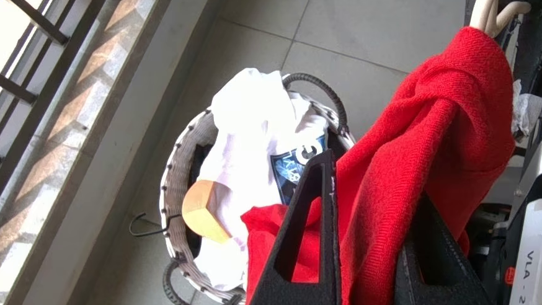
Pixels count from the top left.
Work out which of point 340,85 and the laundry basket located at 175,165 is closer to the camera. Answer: Should be the laundry basket located at 175,165.
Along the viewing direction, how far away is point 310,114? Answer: Roughly 28.3 in from the viewpoint.
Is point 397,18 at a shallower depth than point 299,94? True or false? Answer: false
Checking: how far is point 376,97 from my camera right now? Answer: 43.5 in from the camera.
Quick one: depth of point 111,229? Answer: Estimated at 41.6 in.
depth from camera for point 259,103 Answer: Close to 28.7 in.
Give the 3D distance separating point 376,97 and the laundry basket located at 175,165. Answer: approx 24.0 in
